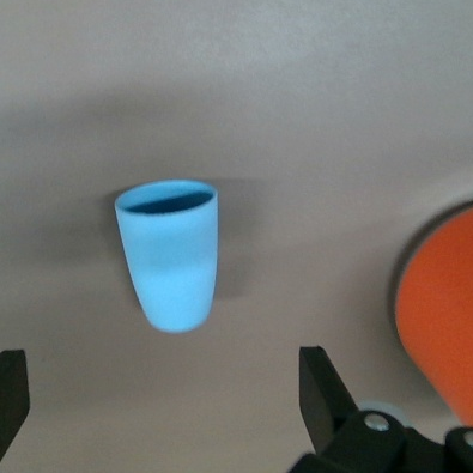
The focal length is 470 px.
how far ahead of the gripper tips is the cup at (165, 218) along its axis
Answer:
16.7 centimetres
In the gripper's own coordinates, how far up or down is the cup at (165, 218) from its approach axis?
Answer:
up by 1.9 centimetres
